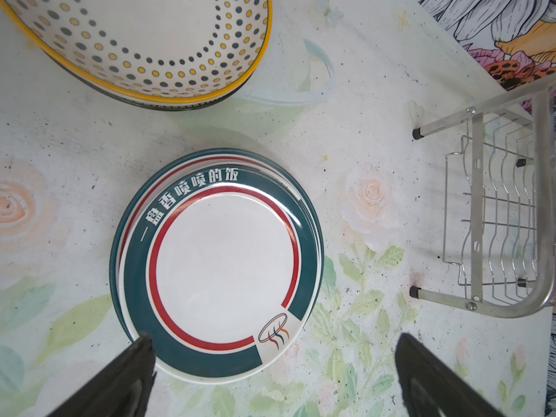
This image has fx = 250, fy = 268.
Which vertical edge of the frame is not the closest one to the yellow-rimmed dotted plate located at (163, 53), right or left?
right
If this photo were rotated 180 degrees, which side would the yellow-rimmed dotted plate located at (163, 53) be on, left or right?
right
